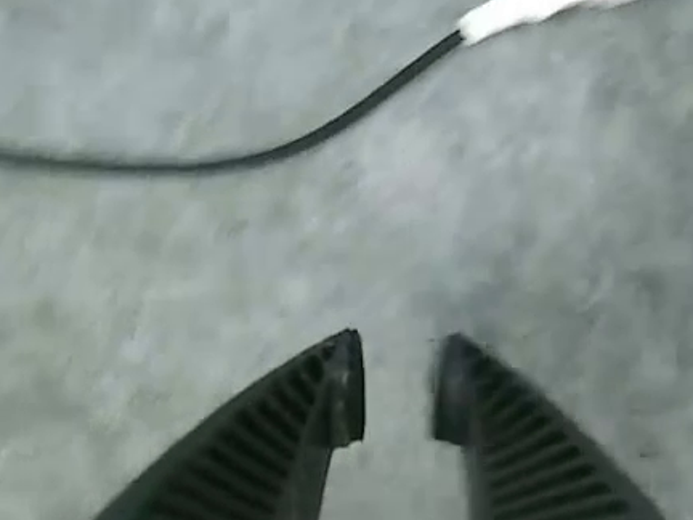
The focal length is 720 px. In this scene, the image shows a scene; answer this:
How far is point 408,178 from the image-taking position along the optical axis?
188 millimetres

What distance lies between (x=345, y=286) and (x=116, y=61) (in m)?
0.077

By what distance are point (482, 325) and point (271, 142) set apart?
0.247 feet

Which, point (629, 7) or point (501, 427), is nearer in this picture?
point (501, 427)

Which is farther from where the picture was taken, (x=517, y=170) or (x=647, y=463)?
(x=647, y=463)

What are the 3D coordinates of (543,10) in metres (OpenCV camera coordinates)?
(0.052, -0.066, 0.185)

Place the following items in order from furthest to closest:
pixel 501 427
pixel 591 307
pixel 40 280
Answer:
1. pixel 591 307
2. pixel 40 280
3. pixel 501 427

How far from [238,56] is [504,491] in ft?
0.408

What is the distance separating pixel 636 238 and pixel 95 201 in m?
0.144

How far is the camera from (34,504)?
7.48 inches

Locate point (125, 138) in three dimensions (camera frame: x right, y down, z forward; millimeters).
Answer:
(-51, -29, 176)

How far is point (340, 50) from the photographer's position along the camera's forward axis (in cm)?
17.9

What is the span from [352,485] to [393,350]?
1.55 inches

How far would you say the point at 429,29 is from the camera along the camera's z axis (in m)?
0.182

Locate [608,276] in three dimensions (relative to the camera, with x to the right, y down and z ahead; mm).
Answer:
(75, 5, 201)

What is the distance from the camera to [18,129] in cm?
17.3

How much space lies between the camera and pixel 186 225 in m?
0.182

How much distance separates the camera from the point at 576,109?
191 mm

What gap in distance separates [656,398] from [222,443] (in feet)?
0.513

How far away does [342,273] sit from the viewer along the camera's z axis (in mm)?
190

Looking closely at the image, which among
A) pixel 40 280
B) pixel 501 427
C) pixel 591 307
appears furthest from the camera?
pixel 591 307

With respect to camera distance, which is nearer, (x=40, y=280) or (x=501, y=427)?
(x=501, y=427)

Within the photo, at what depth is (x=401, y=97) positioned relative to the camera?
0.184 meters
